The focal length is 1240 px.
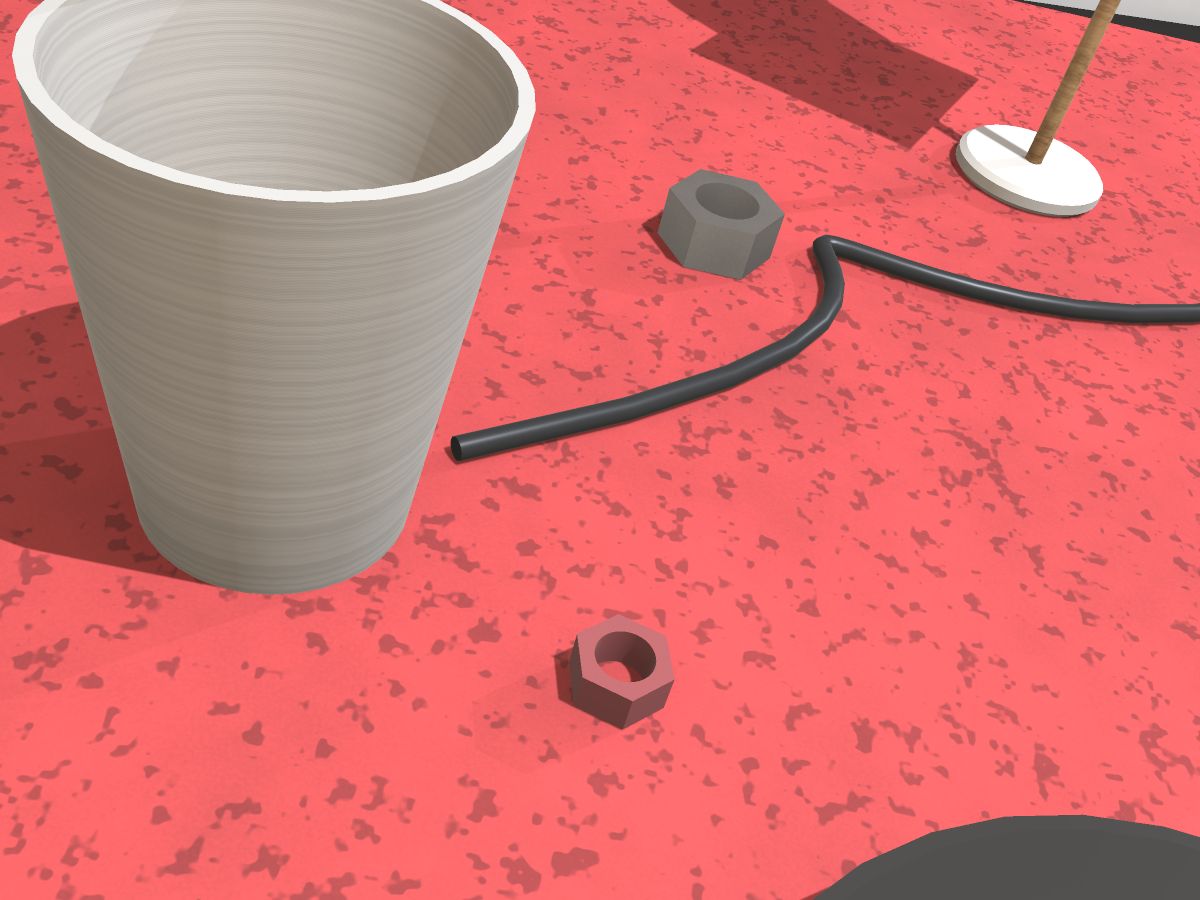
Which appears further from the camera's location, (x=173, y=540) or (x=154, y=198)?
(x=173, y=540)

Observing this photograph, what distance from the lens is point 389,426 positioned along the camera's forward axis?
0.235 metres

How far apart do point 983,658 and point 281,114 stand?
0.198 metres

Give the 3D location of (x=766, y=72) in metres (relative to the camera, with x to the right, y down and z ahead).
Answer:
(0.067, -0.152, 0.500)

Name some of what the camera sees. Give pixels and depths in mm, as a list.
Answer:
- nut (628, 651): 264 mm

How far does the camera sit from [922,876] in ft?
0.709

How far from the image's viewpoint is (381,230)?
0.193 meters

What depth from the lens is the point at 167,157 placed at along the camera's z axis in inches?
9.87

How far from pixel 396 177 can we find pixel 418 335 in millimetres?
58

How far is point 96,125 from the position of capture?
0.231 metres

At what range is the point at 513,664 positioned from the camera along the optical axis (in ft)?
0.856

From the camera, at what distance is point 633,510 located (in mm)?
302

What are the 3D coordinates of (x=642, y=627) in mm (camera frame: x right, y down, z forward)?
(9, 37, 262)

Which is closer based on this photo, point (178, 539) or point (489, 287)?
point (178, 539)

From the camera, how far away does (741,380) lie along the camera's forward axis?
343 millimetres

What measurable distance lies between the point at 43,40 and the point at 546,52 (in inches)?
11.41

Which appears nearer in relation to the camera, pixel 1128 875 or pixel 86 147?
pixel 86 147

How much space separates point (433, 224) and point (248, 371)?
41 mm
